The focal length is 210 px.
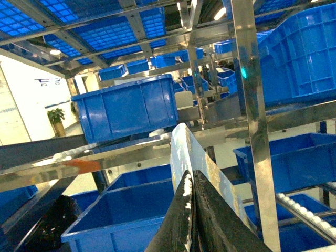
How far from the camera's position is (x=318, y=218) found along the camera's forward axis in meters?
0.671

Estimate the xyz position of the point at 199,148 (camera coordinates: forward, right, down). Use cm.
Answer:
(14.1, 1.8, 1.3)

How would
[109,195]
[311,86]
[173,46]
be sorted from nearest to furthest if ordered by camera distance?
[311,86] → [109,195] → [173,46]

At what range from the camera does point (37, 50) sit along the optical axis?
84.5cm

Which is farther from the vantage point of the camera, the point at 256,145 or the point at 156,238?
the point at 256,145

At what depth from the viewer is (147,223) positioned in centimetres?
55.5

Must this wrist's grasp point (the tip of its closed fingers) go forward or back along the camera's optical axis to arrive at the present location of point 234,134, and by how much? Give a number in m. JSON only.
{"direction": "forward", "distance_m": 0.321}

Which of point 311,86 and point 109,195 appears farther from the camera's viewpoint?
point 109,195

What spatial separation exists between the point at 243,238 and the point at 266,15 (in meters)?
1.017

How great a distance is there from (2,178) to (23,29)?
499 millimetres

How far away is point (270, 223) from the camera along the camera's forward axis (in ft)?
1.559

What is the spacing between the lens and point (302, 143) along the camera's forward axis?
1.214 m

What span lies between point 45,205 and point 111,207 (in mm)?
251

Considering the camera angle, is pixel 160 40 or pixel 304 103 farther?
pixel 160 40

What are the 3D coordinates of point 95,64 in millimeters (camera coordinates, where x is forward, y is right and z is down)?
(1047, -386, -326)

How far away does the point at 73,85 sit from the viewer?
1.091 meters

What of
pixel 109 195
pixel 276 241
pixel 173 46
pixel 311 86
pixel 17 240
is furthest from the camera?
pixel 173 46

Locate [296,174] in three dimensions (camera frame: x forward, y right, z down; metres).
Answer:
(0.925, 0.545, 0.202)

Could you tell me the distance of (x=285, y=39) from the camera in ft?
1.424

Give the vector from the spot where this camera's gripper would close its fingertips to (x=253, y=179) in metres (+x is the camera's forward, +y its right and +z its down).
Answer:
(0.368, 0.169, 0.090)

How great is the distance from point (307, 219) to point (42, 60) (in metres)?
1.166

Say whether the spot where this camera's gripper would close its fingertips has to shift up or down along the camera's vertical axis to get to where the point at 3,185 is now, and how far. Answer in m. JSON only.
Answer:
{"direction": "down", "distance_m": 0.098}

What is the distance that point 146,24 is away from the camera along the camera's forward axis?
2.721ft

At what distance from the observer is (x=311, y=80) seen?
40.4 cm

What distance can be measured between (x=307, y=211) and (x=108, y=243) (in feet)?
2.148

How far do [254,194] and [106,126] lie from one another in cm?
51.2

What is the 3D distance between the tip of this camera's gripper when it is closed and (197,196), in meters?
0.018
